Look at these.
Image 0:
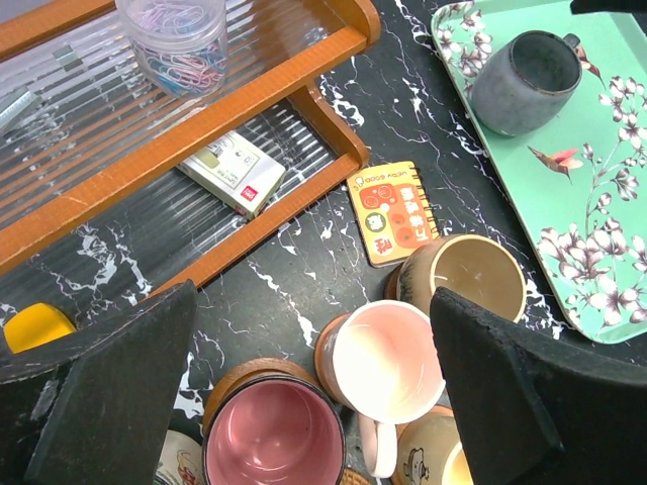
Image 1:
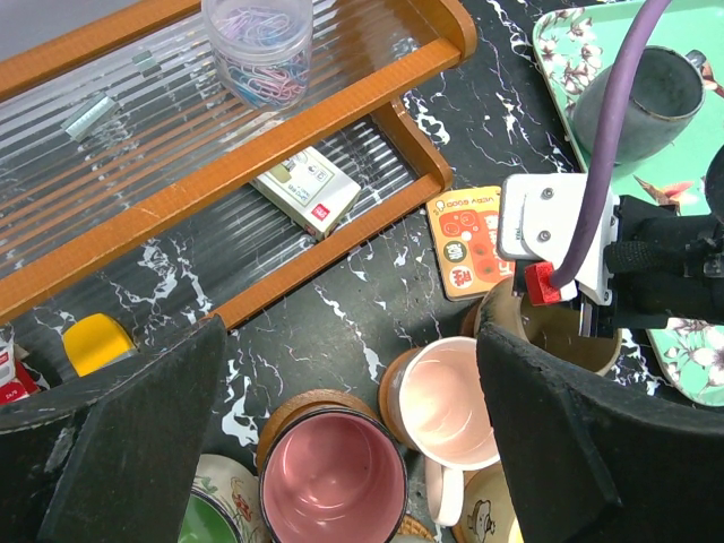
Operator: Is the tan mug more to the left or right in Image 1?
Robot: Right.
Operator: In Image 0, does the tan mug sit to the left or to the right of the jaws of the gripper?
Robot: Right.
